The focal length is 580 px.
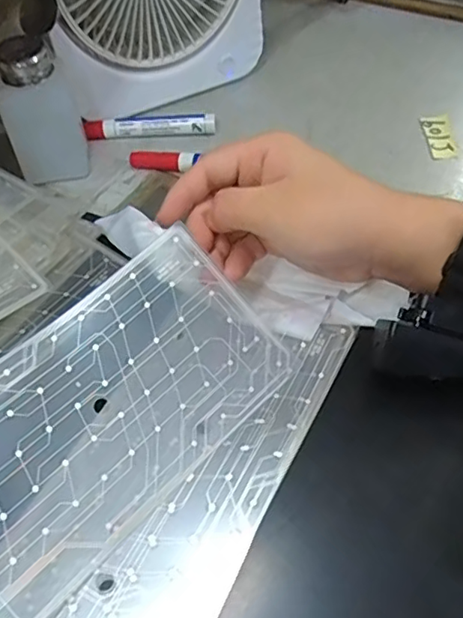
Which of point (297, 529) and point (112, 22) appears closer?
point (297, 529)

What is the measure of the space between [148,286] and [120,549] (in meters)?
0.142

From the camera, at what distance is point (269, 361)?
0.340m

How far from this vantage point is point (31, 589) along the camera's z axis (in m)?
0.276

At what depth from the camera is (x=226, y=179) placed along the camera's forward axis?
13.21 inches

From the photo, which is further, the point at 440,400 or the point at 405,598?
the point at 440,400

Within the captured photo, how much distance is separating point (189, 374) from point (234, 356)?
29mm

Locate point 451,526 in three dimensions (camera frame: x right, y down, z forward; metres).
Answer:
(0.108, 0.107, 0.283)

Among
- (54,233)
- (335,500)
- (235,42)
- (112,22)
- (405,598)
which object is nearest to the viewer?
(405,598)

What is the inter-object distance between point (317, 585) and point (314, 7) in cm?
60.6

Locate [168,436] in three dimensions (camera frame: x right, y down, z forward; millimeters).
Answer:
(-34, 70, 316)

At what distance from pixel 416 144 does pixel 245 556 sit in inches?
14.48

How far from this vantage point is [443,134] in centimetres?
49.4

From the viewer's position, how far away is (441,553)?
0.276 m

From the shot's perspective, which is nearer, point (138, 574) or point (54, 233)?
point (138, 574)

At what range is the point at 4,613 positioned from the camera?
257 mm

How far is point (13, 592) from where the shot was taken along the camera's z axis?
263 mm

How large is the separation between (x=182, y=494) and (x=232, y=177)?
17.8 cm

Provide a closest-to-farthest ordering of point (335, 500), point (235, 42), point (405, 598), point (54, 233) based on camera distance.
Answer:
1. point (405, 598)
2. point (335, 500)
3. point (54, 233)
4. point (235, 42)

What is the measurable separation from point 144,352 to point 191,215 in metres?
0.087

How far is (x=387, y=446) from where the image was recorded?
1.010 ft

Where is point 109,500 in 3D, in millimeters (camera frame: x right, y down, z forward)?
(-63, 99, 294)

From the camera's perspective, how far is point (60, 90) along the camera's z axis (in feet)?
1.482
